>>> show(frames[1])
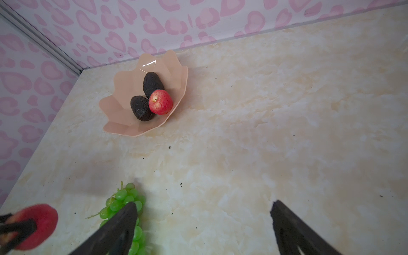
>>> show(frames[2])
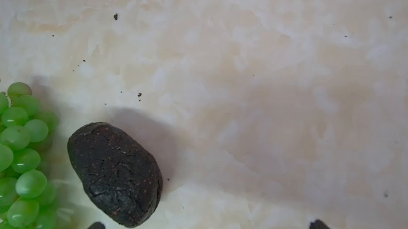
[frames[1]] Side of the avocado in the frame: left.
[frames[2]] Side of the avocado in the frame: left.
